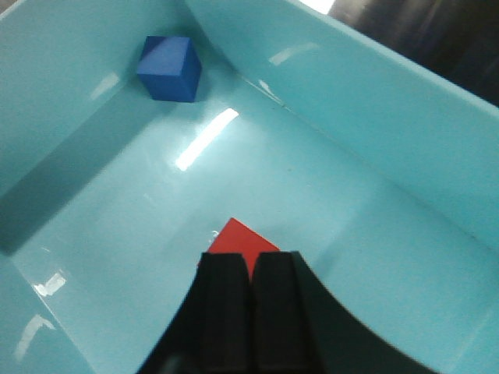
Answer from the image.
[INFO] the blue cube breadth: 0.048 m
